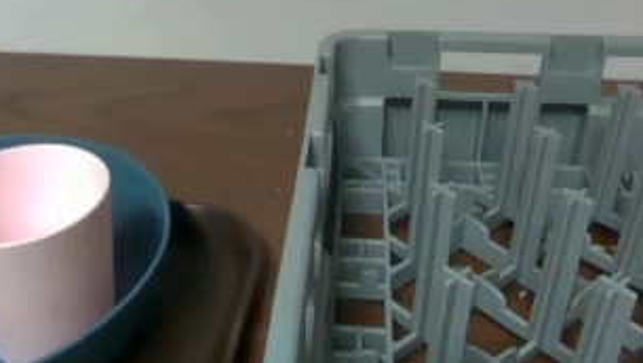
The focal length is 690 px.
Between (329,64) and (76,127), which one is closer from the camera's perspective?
(329,64)

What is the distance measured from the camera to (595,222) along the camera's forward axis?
412 mm

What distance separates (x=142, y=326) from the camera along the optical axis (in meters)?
0.310

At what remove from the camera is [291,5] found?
57.1 centimetres

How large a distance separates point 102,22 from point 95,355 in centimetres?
39.6

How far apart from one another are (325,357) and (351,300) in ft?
0.223

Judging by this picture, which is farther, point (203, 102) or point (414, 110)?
point (203, 102)

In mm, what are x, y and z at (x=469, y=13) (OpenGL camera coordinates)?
(119, 136, -560)

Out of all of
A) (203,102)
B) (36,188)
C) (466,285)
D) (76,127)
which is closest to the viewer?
(466,285)

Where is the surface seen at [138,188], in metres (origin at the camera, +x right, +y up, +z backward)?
(-0.098, -0.004, -0.360)

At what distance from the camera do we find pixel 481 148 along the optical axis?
0.422m

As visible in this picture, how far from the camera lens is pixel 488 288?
34.4 cm

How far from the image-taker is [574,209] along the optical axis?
0.987ft

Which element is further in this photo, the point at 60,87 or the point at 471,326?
the point at 60,87

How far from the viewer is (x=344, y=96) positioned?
40.1 centimetres

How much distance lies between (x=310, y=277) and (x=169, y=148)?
28.1 cm

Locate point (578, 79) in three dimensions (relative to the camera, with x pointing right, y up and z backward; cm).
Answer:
(14.3, 5.7, -39.1)

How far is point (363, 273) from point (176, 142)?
0.195 meters

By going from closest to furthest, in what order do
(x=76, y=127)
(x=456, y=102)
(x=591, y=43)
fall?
1. (x=591, y=43)
2. (x=456, y=102)
3. (x=76, y=127)

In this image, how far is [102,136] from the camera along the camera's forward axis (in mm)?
492

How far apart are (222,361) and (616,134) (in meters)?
0.251

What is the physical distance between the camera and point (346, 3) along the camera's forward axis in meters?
0.566

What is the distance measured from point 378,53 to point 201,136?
16.3 cm
